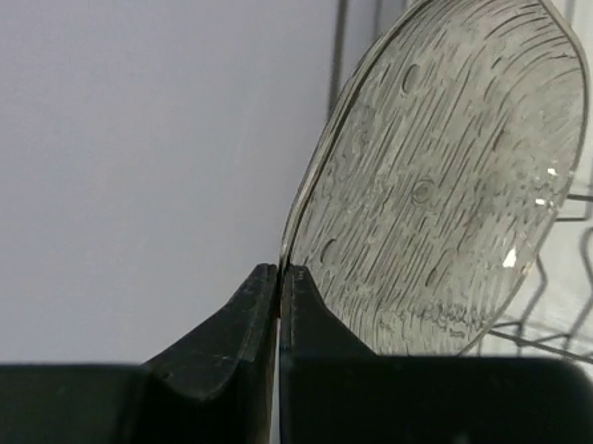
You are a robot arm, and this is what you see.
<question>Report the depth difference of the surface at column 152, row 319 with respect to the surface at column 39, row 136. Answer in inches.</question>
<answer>4.3 inches behind.</answer>
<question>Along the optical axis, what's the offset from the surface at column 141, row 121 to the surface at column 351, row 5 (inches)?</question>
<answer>3.6 inches.</answer>
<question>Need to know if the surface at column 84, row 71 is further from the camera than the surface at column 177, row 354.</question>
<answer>yes</answer>
